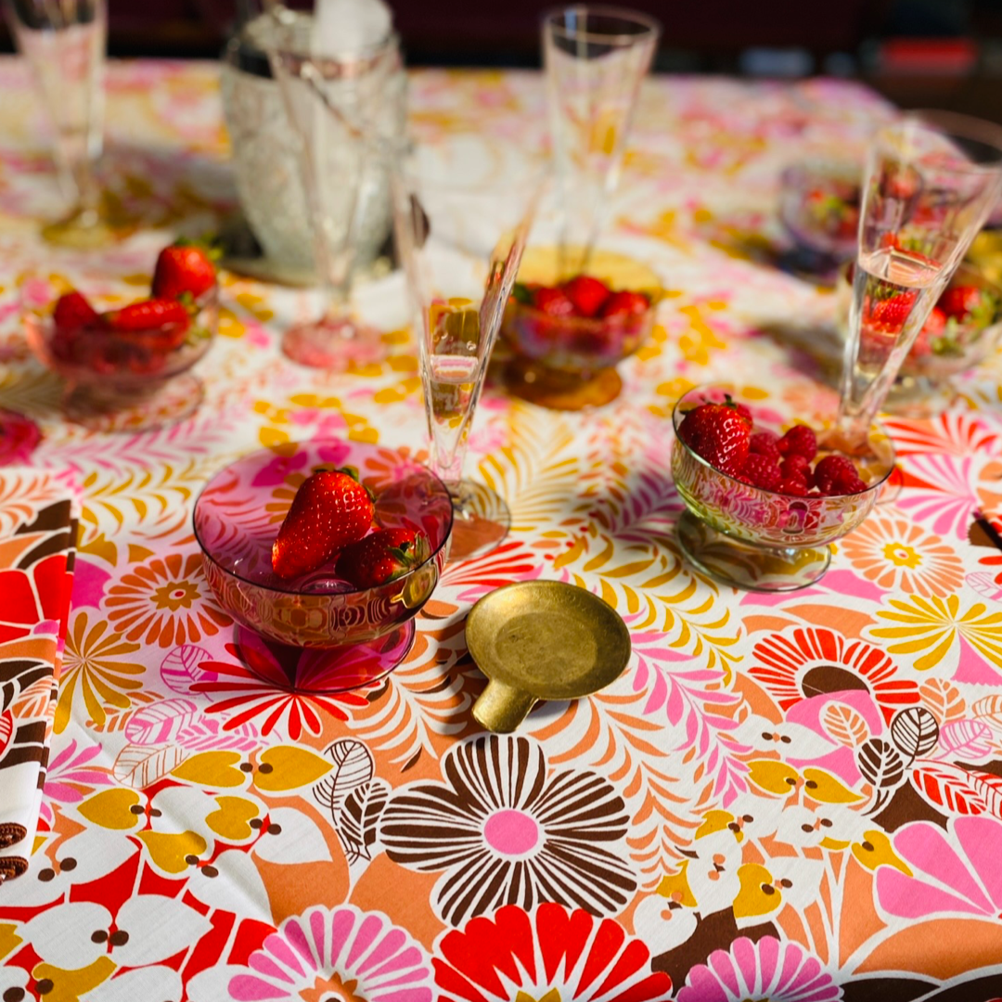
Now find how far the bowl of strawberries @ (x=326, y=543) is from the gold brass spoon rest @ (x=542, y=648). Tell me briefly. About 101 mm apart.
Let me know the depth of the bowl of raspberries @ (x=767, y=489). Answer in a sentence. I'd estimate 634 mm.
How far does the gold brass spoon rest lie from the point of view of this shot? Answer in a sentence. I'd estimate 617 mm.
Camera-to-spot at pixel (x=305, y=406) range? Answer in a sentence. The camera is 776 mm from the spot at pixel (x=305, y=406).
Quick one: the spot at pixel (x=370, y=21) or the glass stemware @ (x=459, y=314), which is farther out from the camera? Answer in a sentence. The spot at pixel (x=370, y=21) sits farther back.
